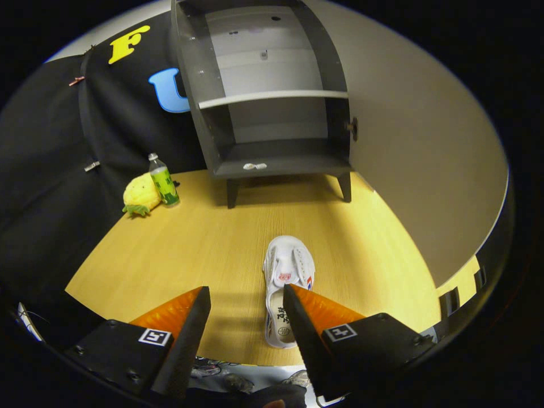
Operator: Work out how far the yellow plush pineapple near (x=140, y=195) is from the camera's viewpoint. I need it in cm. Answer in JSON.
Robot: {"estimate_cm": 50.6}
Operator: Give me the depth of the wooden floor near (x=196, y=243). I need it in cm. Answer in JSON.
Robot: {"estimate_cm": 41.2}
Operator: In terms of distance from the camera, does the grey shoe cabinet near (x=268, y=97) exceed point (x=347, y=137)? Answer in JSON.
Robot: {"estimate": false}
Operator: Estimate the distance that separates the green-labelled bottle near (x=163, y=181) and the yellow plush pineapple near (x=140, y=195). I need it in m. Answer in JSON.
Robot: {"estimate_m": 0.109}
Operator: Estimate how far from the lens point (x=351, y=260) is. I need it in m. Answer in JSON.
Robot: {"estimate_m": 0.339}
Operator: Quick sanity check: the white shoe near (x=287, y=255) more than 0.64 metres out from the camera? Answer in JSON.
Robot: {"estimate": false}
